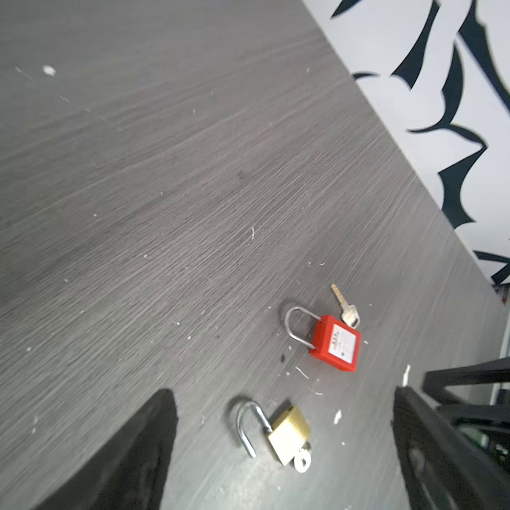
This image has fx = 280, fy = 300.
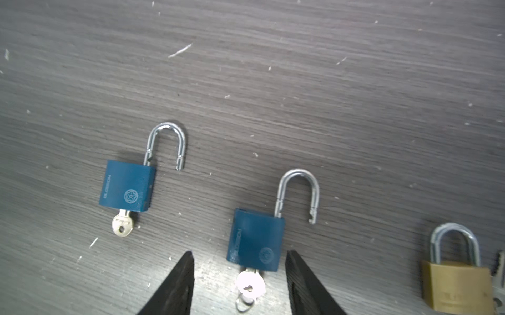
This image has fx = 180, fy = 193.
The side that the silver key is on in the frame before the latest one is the right.
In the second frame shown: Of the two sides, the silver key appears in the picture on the left.
